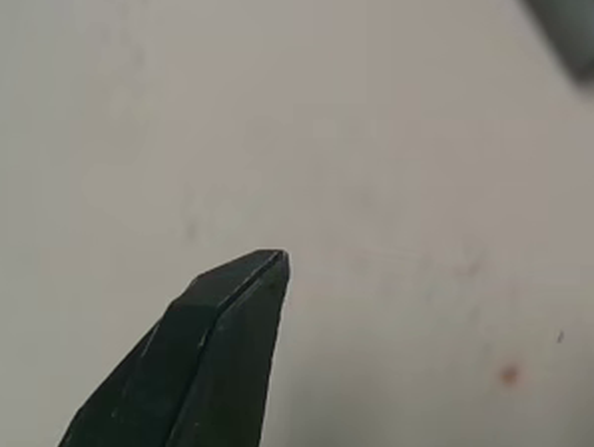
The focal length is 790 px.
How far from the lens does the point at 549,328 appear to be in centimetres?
20.1

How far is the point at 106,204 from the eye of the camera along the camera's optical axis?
19.3cm

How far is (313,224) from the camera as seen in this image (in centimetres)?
19.8

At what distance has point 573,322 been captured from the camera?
202 millimetres

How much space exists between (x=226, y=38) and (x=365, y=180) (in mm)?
50

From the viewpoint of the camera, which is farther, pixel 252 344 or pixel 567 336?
pixel 567 336

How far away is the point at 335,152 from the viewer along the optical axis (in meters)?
0.202

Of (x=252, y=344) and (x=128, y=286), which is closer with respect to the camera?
(x=252, y=344)

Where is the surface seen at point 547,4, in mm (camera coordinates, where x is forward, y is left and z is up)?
(211, -69, 61)

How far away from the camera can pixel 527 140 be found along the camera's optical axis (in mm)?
209

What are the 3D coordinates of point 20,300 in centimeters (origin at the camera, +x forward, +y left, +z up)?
(18.8, 6.2, -1.7)

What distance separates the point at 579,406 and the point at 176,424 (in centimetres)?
14.5

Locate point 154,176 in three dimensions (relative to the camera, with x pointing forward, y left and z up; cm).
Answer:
(19.6, 3.4, 1.1)

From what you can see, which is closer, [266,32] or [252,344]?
[252,344]

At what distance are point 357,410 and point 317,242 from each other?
0.042m

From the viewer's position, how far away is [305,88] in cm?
20.3

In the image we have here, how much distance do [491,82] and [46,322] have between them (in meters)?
0.127

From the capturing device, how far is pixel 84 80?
19.7cm

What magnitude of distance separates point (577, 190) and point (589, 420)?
0.201ft

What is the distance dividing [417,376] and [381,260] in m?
0.030

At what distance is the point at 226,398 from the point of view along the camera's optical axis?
10.1 centimetres
